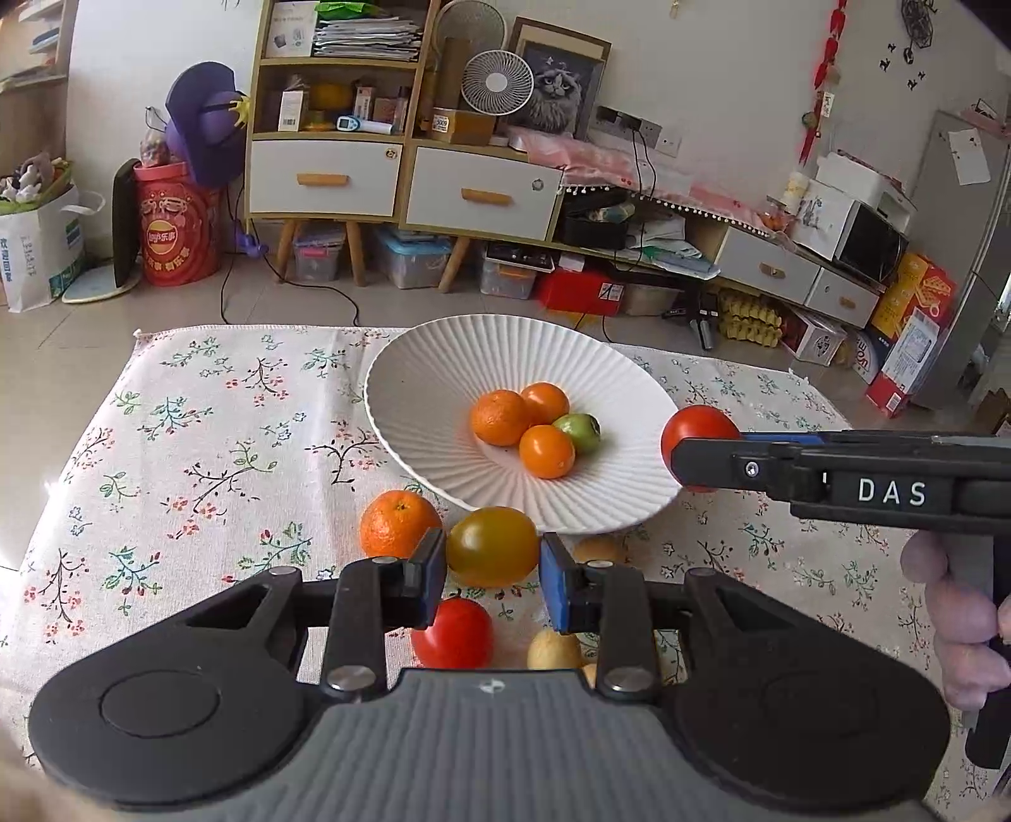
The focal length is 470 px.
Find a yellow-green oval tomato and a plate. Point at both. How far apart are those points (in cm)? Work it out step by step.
Yellow-green oval tomato: pixel (493, 549), depth ≈ 15.1 cm
Plate: pixel (423, 384), depth ≈ 30.5 cm
Gap in the image plane ≈ 8.3 cm
Depth gap = 30.5 - 15.1 = 15.4 cm
Straight-line distance = sqrt(gap in the image plane^2 + depth gap^2) = sqrt(8.3^2 + 15.4^2) = 17.5 cm
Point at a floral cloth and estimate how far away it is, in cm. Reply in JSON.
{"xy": [233, 454], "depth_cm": 25.9}
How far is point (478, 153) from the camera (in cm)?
94.2
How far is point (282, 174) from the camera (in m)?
0.877
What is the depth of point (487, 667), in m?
0.184
